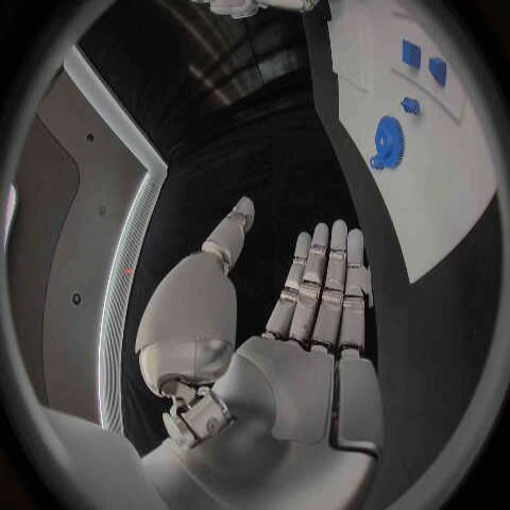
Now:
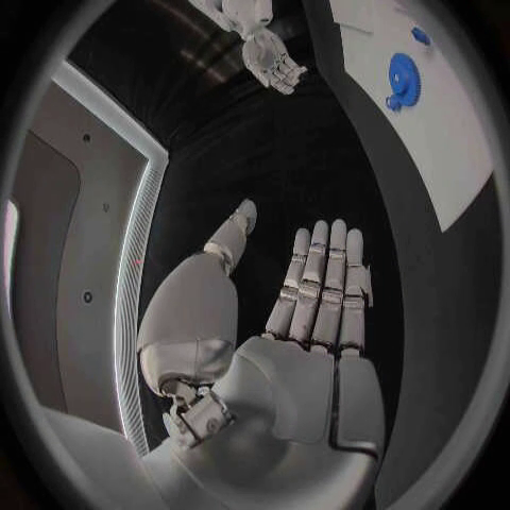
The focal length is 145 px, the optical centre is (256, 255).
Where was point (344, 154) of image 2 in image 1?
[334, 189]
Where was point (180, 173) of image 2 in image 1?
[177, 189]
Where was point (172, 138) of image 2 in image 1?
[172, 153]
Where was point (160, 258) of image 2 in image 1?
[152, 271]
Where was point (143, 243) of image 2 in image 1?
[136, 253]
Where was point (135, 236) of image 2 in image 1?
[128, 245]
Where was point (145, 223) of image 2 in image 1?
[138, 233]
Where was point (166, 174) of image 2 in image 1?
[163, 187]
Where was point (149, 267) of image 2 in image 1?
[139, 277]
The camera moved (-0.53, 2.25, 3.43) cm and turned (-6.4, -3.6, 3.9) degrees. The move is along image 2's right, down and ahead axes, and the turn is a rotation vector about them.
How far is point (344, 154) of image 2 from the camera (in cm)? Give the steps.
Same point in image 1: (334, 189)
Lens distortion: too large to triangulate
Depth ≈ 55.6 cm
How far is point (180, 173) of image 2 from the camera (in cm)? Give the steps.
Same point in image 1: (177, 189)
Lens distortion: too large to triangulate
Depth ≈ 117.4 cm
